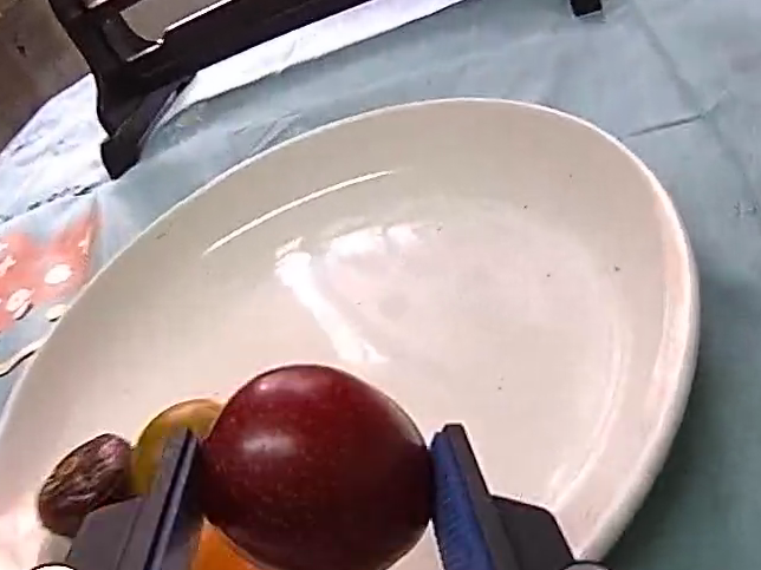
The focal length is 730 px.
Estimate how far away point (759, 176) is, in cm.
21.4
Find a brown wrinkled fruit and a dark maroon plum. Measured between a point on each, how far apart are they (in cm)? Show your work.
Brown wrinkled fruit: at (92, 475), depth ≈ 22.8 cm
Dark maroon plum: at (316, 470), depth ≈ 10.7 cm
Difference in the image plane ≈ 8.6 cm
Depth difference = 22.8 − 10.7 = 12.1 cm
Straight-line distance = √(difference in the image plane² + depth difference²) = √(8.6² + 12.1²) = 14.8 cm
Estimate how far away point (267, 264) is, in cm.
31.4
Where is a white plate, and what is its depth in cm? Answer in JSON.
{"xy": [493, 262], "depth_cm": 25.2}
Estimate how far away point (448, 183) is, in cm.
28.6
